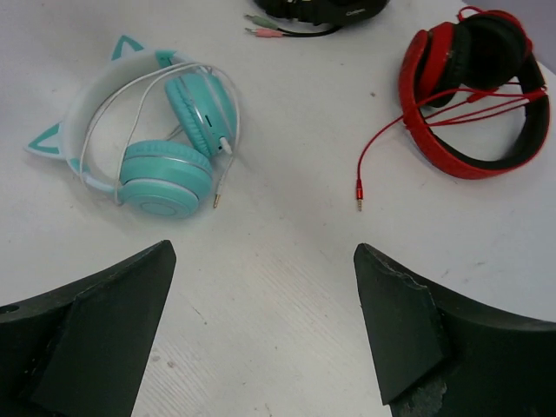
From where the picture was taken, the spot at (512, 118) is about 42.7 centimetres away.
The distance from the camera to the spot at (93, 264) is 33.9 centimetres.
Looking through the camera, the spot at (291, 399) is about 32.1 centimetres away.
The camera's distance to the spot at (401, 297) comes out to 9.6 centimetres.
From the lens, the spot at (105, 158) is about 37.1 centimetres away.
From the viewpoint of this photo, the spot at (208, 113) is 31.5 centimetres away.
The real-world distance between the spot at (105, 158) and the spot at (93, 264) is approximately 11.6 centimetres.
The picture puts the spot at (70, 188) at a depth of 35.8 centimetres.
